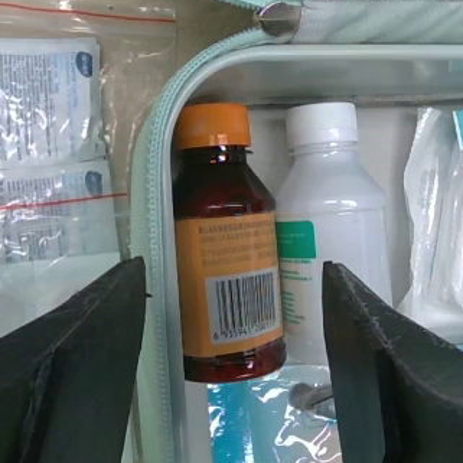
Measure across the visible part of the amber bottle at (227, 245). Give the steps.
True span ≈ 9.7 cm
Edges: (218, 104), (236, 379)
Span in pixels = √((236 - 218)² + (379 - 104)²) = 276 px
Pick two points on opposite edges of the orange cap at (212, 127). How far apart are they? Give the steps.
True span ≈ 1.5 cm
Edges: (211, 104), (213, 146)
Span in pixels = √((213 - 211)² + (146 - 104)²) = 42 px
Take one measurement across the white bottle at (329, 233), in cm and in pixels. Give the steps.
True span ≈ 4.2 cm
Edges: (277, 237), (385, 229)
Span in pixels = √((385 - 277)² + (237 - 229)²) = 108 px
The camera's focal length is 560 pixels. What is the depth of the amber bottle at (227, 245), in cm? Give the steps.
Distance = focal length × true span / span in pixels = 560 × 9.7 / 276 = 19.7 cm
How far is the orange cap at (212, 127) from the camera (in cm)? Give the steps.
Distance = focal length × true span / span in pixels = 560 × 1.5 / 42 = 20.0 cm
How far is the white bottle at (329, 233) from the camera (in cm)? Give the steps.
Distance = focal length × true span / span in pixels = 560 × 4.2 / 108 = 21.8 cm
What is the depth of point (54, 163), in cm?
21.9
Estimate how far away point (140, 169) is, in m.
0.179
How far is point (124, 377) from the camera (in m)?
0.123
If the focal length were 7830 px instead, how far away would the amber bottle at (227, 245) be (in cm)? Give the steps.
Distance = focal length × true span / span in pixels = 7830 × 9.7 / 276 = 275.2 cm
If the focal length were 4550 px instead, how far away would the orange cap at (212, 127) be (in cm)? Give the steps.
Distance = focal length × true span / span in pixels = 4550 × 1.5 / 42 = 162.5 cm
